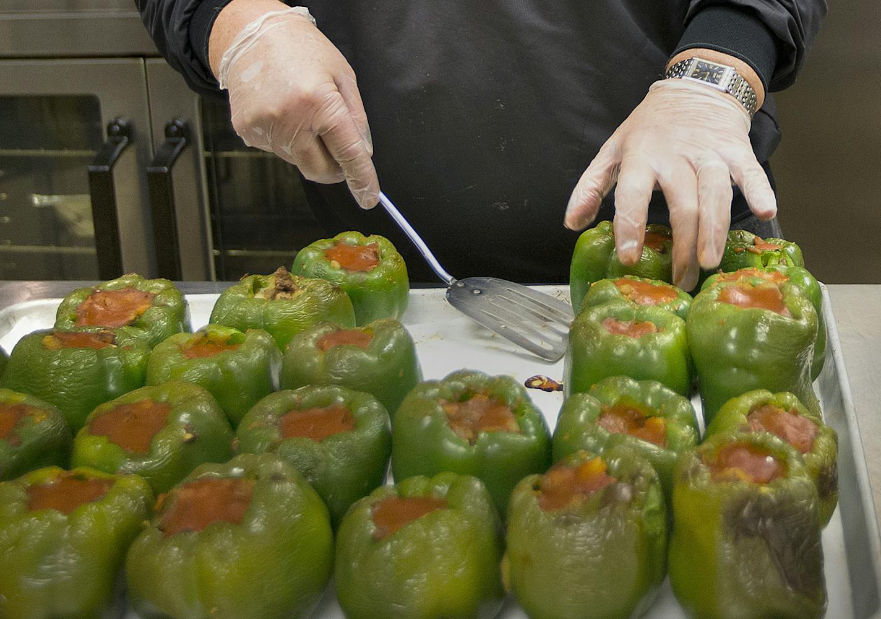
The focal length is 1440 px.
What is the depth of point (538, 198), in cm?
133.2
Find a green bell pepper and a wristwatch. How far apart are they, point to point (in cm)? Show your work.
Green bell pepper: pixel (154, 434), depth ~ 89.9 cm
Wristwatch: pixel (715, 79), depth ~ 114.4 cm
Gap across the image ~ 47.6 cm
Depth gap = 114.4 - 89.9 = 24.5 cm
Straight-line distance = sqrt(gap across the image**2 + depth gap**2) = sqrt(47.6**2 + 24.5**2) = 53.5 cm
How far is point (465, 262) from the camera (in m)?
1.38
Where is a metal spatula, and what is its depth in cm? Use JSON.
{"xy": [500, 303], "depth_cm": 115.9}
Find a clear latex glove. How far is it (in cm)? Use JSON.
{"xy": [682, 169], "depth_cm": 108.1}
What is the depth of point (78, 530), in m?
0.82
